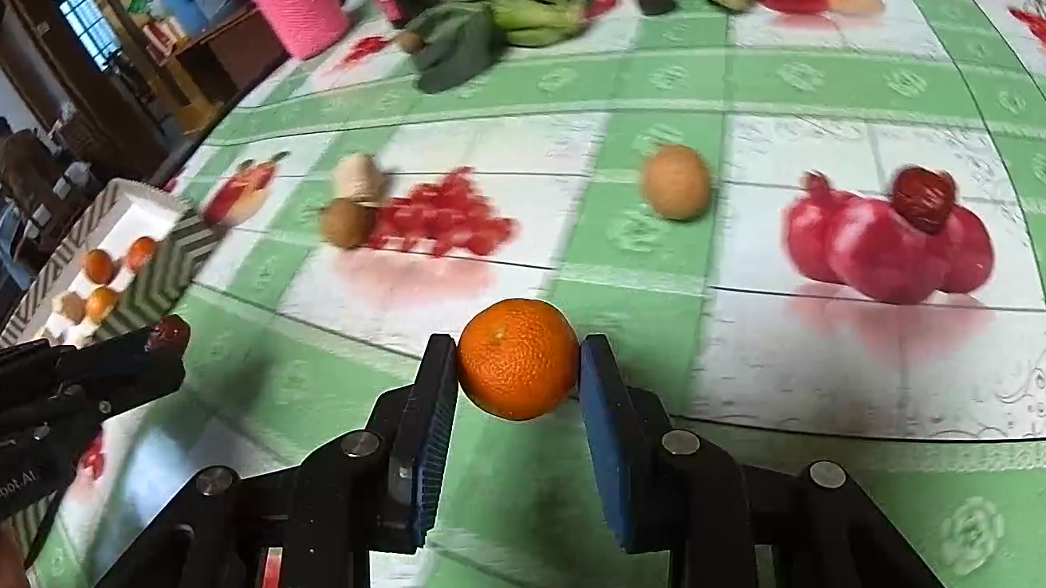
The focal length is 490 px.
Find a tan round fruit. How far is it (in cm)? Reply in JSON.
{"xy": [674, 175], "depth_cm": 16.3}
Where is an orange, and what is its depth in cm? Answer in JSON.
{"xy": [520, 351], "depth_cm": 10.9}
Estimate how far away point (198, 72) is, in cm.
178.2
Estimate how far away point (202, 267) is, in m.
0.285
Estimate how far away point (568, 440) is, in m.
0.138
